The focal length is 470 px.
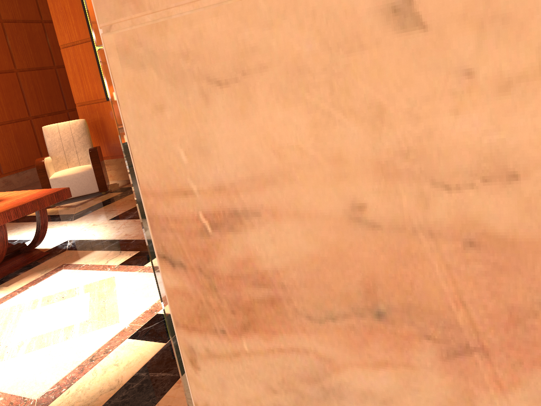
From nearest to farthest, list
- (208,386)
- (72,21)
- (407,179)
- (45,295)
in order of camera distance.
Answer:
(407,179) < (208,386) < (45,295) < (72,21)

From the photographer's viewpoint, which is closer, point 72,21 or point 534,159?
point 534,159

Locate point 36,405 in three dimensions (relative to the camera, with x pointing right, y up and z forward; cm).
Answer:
(-97, -91, 194)

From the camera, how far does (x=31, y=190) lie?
3918 millimetres

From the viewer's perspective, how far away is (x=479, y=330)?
0.23m

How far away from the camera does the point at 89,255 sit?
3712mm

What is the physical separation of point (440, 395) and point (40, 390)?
2226 mm

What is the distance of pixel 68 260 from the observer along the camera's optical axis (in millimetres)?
3675

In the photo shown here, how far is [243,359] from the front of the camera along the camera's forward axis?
301 millimetres

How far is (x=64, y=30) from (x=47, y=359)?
530cm

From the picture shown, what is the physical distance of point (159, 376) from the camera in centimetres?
198

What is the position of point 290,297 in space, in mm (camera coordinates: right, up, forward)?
(12, -66, 272)

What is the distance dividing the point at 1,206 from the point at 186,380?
12.0 feet

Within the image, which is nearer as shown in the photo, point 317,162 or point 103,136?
point 317,162

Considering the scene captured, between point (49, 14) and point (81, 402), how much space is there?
328 inches

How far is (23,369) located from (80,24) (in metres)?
5.15

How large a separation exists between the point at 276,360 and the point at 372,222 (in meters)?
0.11

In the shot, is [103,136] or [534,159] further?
[103,136]

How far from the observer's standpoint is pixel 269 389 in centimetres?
30

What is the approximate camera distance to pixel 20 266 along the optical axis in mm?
3713

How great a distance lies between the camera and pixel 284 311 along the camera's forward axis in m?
0.28

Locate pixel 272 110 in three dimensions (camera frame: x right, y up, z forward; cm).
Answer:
(0, 4, 24)

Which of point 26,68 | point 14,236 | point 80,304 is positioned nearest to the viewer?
point 80,304
